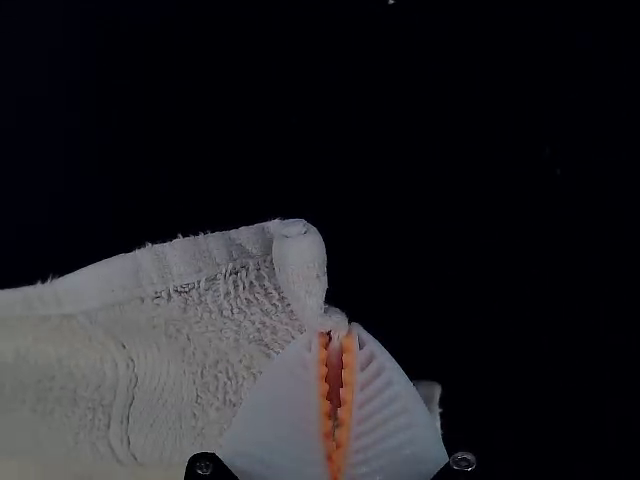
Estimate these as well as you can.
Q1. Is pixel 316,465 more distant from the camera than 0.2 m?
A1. no

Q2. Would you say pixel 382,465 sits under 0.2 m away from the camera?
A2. yes

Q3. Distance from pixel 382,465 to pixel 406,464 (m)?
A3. Roughly 0.004 m in a straight line.

